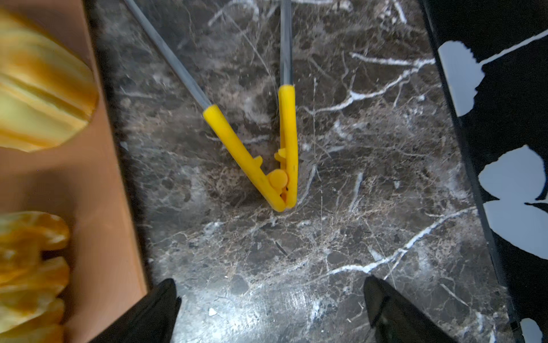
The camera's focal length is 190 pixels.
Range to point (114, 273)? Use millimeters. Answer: roughly 156 mm
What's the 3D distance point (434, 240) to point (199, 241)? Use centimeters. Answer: roughly 25.3 cm
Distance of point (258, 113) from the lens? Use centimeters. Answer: roughly 19.4 cm
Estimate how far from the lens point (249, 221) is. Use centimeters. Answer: roughly 18.3 cm
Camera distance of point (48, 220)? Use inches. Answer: roughly 5.2 in
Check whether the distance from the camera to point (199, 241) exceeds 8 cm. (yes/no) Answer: yes
